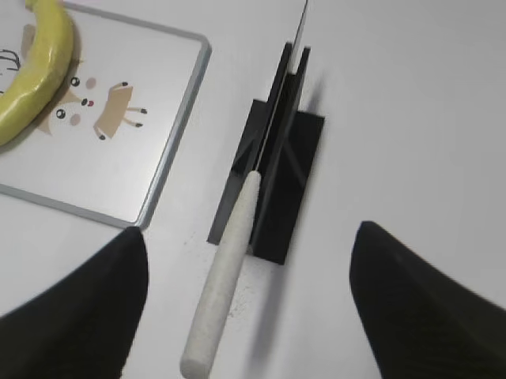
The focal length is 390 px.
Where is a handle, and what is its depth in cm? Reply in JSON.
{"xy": [213, 308], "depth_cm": 22.3}
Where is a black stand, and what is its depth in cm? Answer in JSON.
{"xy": [290, 183], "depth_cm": 37.4}
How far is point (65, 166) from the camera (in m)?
0.398
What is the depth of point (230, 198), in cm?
38.6
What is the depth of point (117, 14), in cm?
43.9
